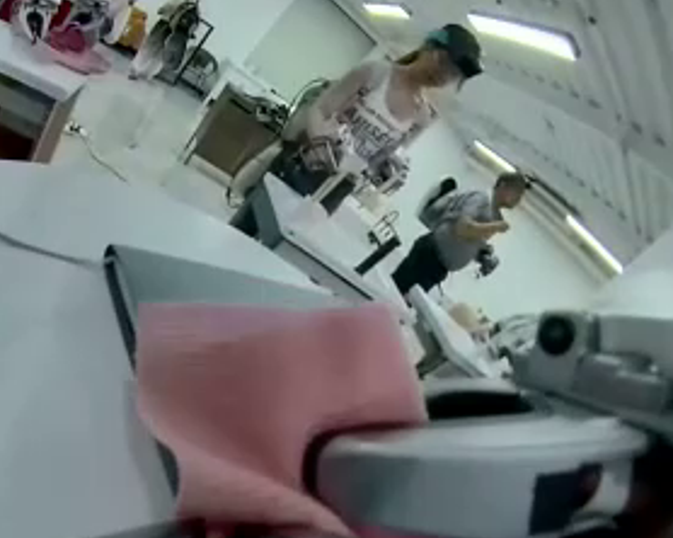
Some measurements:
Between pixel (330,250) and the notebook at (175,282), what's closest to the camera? The notebook at (175,282)
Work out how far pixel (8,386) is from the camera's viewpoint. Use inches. Around 3.2 inches
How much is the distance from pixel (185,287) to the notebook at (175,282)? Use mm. Around 6 millimetres
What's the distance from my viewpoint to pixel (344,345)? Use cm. Around 10.7 centimetres
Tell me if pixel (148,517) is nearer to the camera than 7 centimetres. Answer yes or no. No
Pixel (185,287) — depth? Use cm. Around 17.5 centimetres
